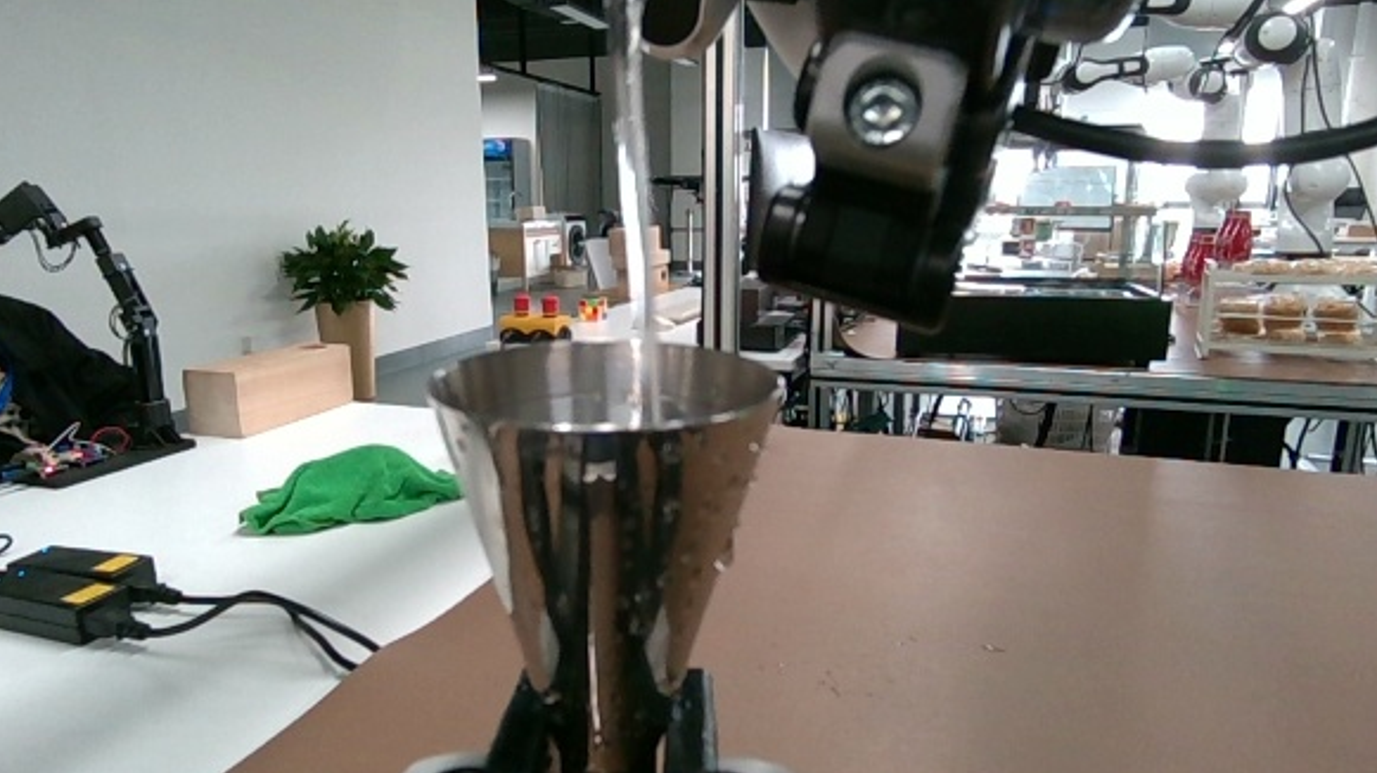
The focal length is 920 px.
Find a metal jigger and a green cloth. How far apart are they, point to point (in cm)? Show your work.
Metal jigger: at (603, 456), depth ≈ 10.6 cm
Green cloth: at (361, 484), depth ≈ 93.5 cm
Gap in the image plane ≈ 31.6 cm
Depth gap = 93.5 - 10.6 = 82.9 cm
Total distance = √(gap in the image plane² + depth gap²) = √(31.6² + 82.9²) = 88.7 cm
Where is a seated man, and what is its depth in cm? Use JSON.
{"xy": [3, 378], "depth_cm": 138.7}
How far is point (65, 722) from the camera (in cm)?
56.9
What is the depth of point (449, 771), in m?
0.12
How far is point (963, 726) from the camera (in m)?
0.55
